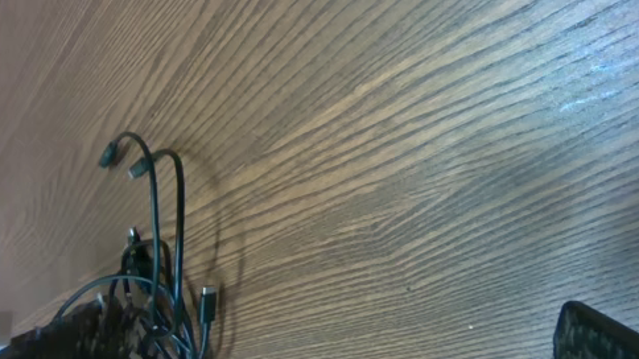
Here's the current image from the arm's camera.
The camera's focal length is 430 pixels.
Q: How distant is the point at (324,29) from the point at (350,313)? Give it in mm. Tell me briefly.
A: The estimated distance from the point at (324,29) to the point at (350,313) is 173 mm.
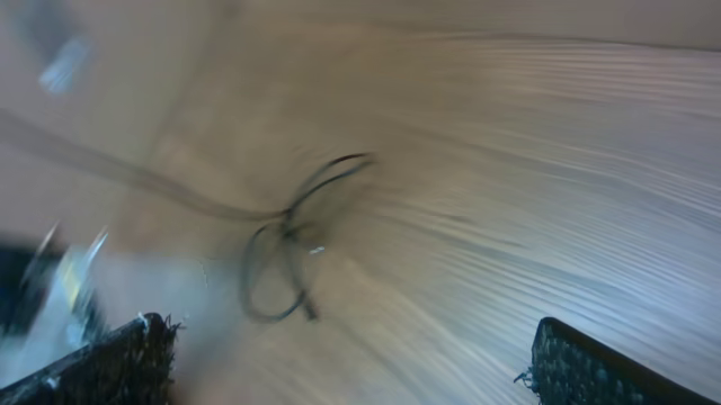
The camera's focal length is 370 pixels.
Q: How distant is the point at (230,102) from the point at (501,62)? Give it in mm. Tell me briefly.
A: The estimated distance from the point at (230,102) to the point at (501,62) is 608 mm.
